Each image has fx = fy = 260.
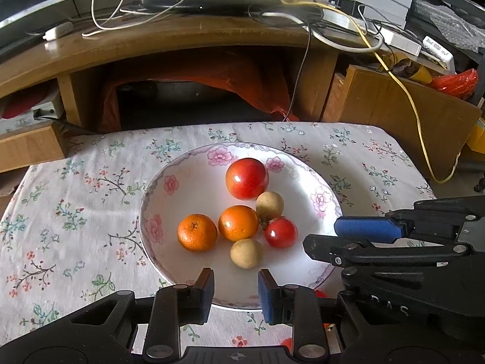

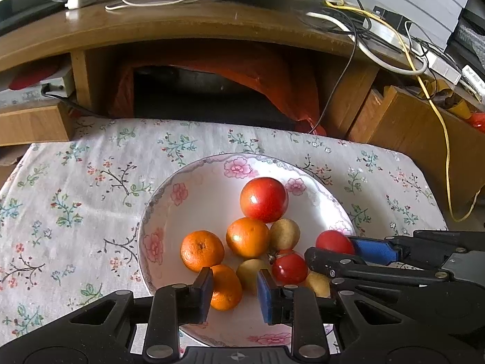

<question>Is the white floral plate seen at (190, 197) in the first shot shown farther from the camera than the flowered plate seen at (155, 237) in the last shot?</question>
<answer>Yes.</answer>
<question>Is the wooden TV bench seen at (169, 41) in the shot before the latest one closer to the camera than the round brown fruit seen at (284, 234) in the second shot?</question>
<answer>No.</answer>
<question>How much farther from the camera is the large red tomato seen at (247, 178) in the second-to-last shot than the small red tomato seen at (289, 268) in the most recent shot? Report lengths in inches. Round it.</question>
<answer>2 inches.</answer>
